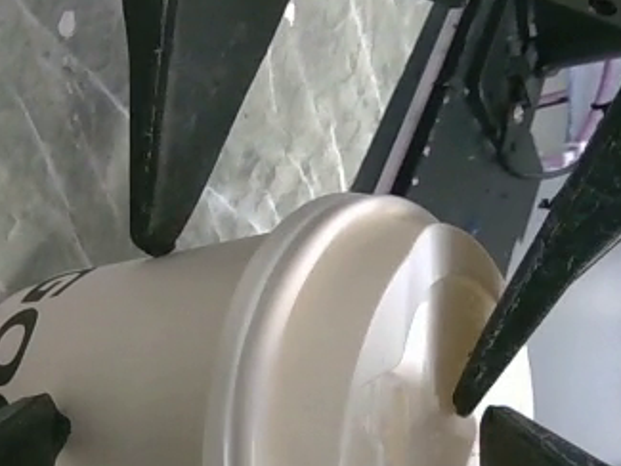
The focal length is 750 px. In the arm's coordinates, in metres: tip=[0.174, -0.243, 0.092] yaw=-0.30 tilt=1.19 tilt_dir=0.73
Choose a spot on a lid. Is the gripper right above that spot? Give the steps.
Lid: at (356, 442)
Where the gripper would land: (265, 420)
Offset right in the image ≈ -0.018 m, ignoring height (the point only appears right of the landing spot because of the viewpoint)
Offset up in the image ≈ 0.000 m
Image right, in the arm's axes = (cos(yaw), sin(yaw)) = (cos(-0.30), sin(-0.30)) = (0.955, -0.296)
Image up, in the arm's axes = (-sin(yaw), cos(yaw)) = (0.296, 0.955)
Move = offset right * image right + offset up * image up = -0.018 * (0.955, -0.296) + 0.000 * (0.296, 0.955) = (-0.017, 0.005) m
Goal = tip + move = (0.174, -0.243) + (-0.017, 0.005) = (0.157, -0.238) m
Length of the move = sqrt((-0.017)^2 + 0.005^2) = 0.018 m
Lined up (within 0.02 m)? 0.018 < 0.02, so yes
